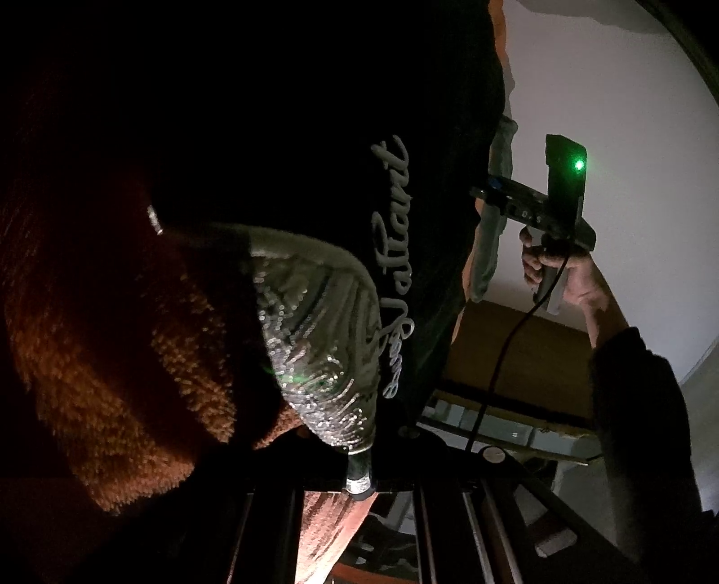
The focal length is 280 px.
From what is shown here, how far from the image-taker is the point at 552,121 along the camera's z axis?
28.52 inches

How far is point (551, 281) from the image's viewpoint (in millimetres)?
340

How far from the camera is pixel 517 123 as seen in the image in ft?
2.687

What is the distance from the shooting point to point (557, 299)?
35.0cm

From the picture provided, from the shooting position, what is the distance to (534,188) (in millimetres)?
963

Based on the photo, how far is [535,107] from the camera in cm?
72.8

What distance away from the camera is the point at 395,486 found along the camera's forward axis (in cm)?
7.5

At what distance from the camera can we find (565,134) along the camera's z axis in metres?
0.726
